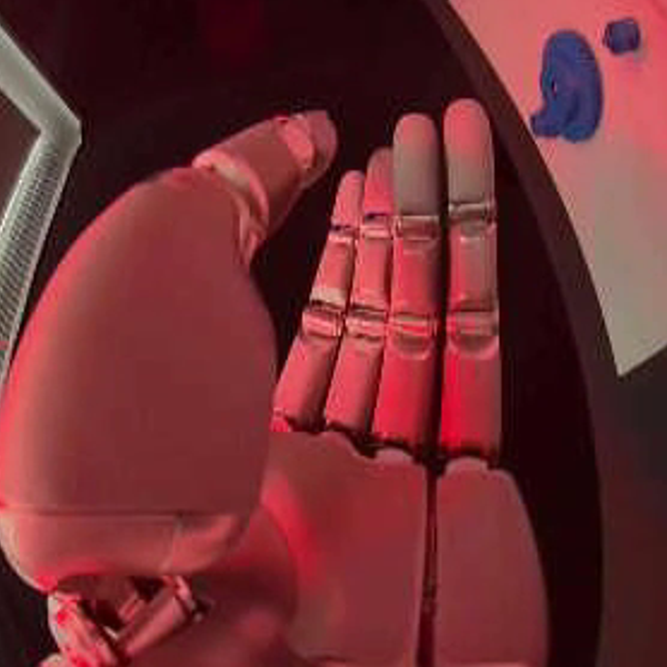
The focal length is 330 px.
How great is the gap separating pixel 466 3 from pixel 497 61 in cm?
7.1

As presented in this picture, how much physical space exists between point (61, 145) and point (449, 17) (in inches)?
58.49

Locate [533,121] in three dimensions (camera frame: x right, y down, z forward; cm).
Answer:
(17.0, -12.3, 21.9)

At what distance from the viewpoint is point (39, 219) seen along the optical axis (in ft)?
2.977

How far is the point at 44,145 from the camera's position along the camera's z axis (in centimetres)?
89.3

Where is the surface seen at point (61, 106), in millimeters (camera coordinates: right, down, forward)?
(-1184, -762, 929)

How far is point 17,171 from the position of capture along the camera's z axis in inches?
32.79

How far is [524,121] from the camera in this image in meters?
0.274

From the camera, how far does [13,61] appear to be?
28.52 inches

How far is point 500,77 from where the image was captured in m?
0.284

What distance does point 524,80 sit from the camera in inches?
9.49

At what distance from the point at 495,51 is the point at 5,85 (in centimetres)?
173.1

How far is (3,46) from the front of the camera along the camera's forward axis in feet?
2.208

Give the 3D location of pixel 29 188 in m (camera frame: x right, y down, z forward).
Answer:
(-1.211, -0.414, 0.864)

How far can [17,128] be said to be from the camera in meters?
0.806
